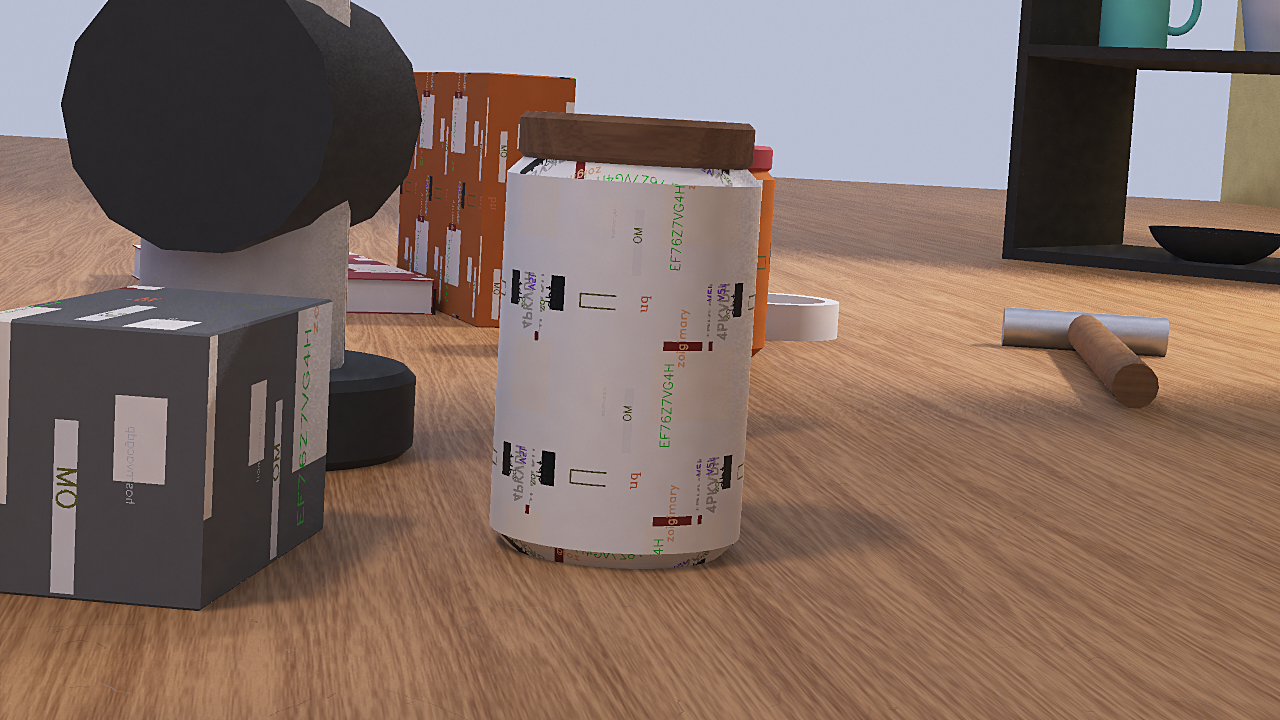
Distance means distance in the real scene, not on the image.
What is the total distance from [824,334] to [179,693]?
0.97 m

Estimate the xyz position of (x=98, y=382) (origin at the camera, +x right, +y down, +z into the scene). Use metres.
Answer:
(-0.149, 0.006, 0.598)

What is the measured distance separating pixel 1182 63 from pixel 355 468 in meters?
1.83

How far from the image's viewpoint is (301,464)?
0.69m

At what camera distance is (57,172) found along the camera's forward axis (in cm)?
339.8

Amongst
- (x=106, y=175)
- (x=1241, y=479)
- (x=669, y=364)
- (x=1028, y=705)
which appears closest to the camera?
(x=1028, y=705)

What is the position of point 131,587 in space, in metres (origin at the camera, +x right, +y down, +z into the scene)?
(-0.141, 0.063, 0.603)

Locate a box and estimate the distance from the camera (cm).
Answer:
[159, 442], 59.8 cm

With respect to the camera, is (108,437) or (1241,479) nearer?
(108,437)

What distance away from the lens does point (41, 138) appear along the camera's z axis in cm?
528.2

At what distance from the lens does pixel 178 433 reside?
59.7 cm

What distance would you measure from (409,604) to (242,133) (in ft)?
0.85

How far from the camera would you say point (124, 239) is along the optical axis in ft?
6.63

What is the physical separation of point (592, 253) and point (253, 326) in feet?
0.36

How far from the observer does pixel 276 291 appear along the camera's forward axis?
844 millimetres

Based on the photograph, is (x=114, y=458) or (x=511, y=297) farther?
(x=511, y=297)

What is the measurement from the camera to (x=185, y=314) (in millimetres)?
640

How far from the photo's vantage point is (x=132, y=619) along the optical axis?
588 millimetres
